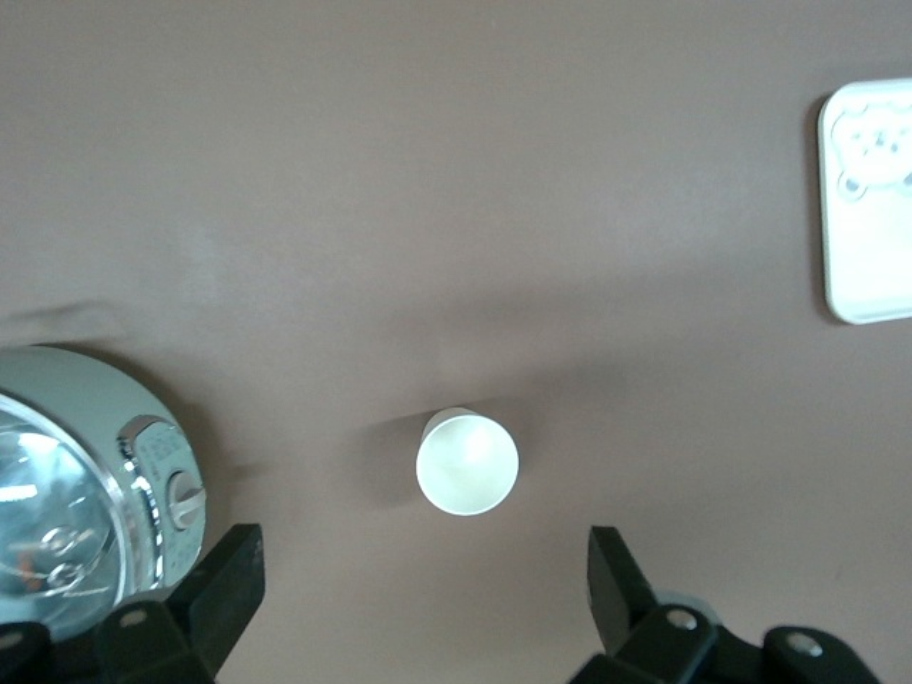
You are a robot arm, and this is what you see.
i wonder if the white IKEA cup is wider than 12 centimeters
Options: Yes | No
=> No
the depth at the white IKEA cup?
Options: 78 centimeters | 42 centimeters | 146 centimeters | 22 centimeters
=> 42 centimeters
